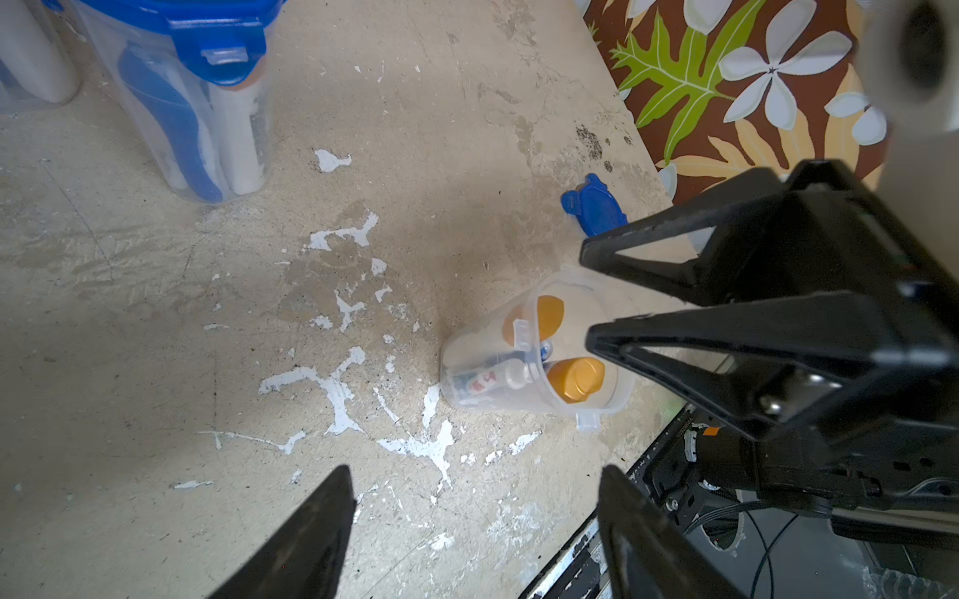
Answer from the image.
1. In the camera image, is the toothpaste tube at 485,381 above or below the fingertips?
above
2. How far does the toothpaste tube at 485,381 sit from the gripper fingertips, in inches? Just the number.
5.0
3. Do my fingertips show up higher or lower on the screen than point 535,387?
lower
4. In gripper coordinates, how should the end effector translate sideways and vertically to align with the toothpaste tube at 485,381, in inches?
0.2 to the right; 2.4 down
